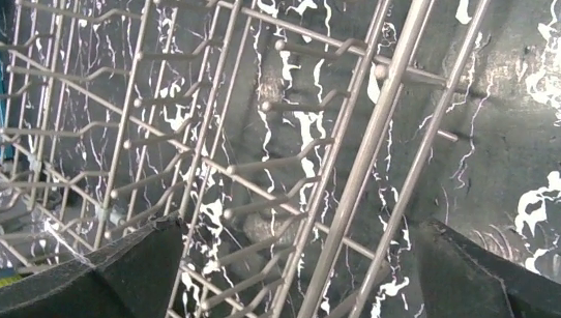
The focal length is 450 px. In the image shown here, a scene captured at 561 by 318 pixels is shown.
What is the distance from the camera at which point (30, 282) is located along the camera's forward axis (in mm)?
91

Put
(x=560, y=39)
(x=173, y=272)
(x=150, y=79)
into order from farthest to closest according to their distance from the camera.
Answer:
(x=150, y=79), (x=560, y=39), (x=173, y=272)

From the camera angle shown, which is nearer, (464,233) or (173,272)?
(173,272)

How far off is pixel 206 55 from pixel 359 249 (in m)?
0.20

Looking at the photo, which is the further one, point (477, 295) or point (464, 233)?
point (464, 233)

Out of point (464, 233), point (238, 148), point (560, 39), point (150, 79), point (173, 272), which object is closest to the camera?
point (173, 272)

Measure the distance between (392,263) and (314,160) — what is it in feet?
0.30

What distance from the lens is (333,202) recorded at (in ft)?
1.06

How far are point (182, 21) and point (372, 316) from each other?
0.28m

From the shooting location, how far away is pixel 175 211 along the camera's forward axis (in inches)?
16.14

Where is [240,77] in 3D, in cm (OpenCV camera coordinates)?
(-3.0, -6.4, 35.8)

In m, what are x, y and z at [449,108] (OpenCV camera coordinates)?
(0.106, -0.032, 0.274)

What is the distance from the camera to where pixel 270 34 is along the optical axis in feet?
1.12

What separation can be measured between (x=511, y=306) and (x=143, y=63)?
1.290 ft

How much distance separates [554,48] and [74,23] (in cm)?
42.3

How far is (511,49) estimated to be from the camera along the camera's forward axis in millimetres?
252

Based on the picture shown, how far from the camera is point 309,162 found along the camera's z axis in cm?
33.2

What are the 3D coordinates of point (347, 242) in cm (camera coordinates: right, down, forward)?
(4.8, 6.0, 31.6)

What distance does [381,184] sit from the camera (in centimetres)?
30.3

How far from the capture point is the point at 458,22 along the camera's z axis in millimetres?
267

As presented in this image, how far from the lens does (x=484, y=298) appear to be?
86 mm

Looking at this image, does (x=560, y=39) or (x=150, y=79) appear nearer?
(x=560, y=39)
